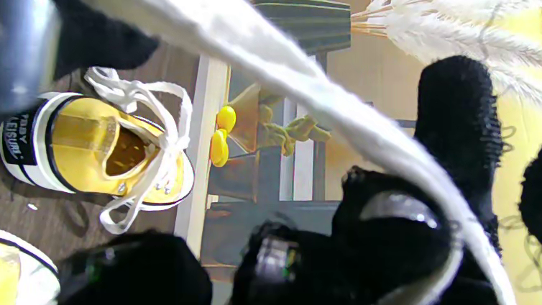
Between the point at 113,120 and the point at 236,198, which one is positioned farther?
the point at 236,198

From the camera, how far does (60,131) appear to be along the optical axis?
0.809ft

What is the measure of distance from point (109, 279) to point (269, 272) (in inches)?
0.97

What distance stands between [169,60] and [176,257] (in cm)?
52.0

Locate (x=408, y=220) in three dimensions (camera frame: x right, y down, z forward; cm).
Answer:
(2.3, 1.2, 6.4)

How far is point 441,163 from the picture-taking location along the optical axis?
74 mm

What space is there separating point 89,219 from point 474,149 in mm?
333

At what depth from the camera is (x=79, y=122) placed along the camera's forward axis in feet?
0.825

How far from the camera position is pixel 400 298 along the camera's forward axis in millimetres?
66

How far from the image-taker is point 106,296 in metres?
0.061

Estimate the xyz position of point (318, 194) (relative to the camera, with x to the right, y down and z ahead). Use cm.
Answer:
(6.4, 5.5, 50.7)

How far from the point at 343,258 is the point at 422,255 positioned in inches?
0.53

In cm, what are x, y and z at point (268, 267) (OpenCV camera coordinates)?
(0.0, 1.9, 6.6)

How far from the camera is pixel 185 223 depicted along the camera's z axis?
51.5cm

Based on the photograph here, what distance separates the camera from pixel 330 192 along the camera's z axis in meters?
0.506

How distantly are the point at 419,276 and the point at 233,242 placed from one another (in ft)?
1.478

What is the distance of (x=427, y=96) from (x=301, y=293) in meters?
0.049

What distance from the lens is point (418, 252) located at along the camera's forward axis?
6.4 cm

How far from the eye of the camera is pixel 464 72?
0.260 feet
